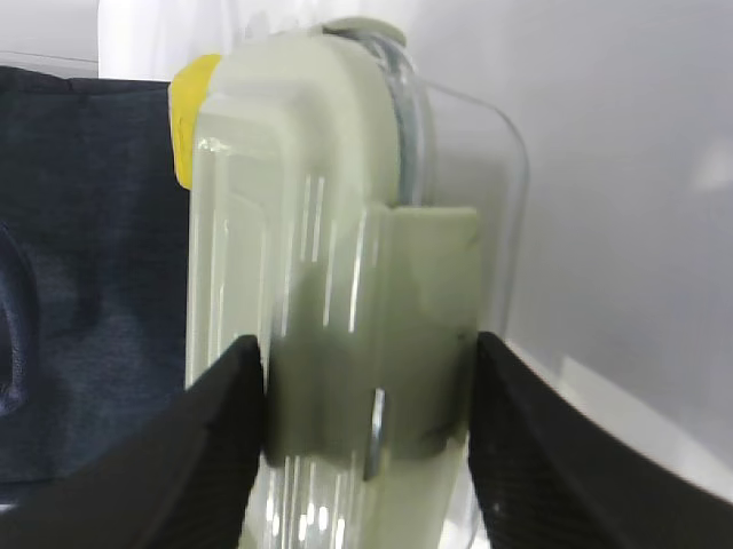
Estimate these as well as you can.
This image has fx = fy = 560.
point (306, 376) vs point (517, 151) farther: Point (517, 151).
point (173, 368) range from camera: 31.5 cm.
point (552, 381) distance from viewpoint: 13.4 cm.
